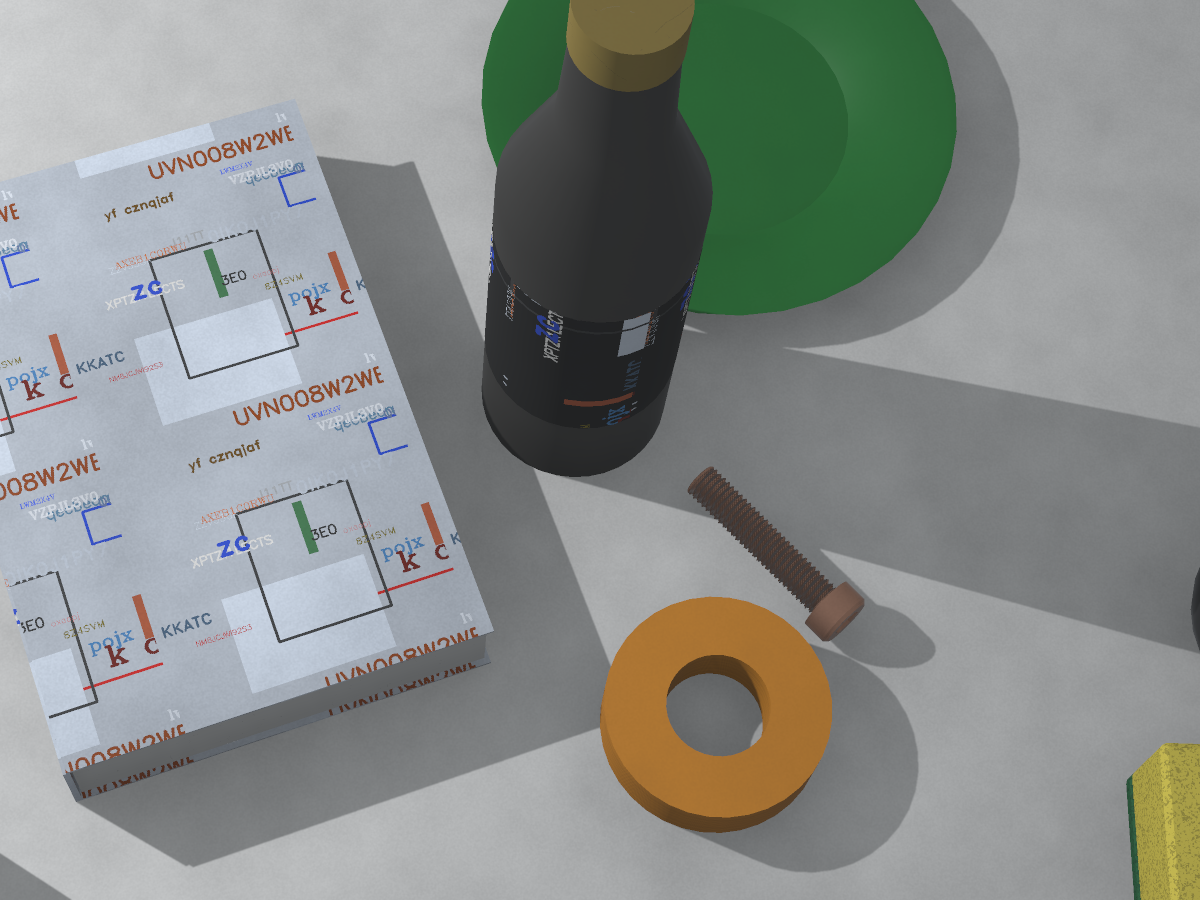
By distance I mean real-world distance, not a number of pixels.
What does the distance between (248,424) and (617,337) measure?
0.130m

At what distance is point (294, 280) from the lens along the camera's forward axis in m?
0.778

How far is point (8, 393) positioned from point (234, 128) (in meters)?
0.115

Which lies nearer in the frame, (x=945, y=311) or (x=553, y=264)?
(x=553, y=264)

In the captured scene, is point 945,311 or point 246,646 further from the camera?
point 945,311

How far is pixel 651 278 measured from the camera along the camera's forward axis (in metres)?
0.669

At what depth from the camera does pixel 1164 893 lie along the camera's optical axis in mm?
721

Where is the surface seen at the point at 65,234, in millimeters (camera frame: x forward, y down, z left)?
(779, -68, 169)

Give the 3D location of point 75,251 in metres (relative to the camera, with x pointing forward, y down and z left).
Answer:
(0.777, -0.063, 0.165)

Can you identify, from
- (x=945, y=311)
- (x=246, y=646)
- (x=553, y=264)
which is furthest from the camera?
(x=945, y=311)

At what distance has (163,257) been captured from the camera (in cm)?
77.8

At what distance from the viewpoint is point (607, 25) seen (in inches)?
23.19

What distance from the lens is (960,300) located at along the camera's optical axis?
82.8cm

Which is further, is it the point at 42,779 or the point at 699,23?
the point at 699,23

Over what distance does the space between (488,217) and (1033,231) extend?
18.6 centimetres

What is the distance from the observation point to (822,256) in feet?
2.680

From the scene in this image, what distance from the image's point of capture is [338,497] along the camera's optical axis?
751mm

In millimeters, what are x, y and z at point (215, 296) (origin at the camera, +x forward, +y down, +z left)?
(774, -48, 121)

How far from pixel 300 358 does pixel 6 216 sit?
105 mm

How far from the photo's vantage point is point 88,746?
716 millimetres

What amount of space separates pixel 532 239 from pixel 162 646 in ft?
0.566

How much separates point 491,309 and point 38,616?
162 mm

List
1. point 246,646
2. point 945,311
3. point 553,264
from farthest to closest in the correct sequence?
point 945,311, point 246,646, point 553,264
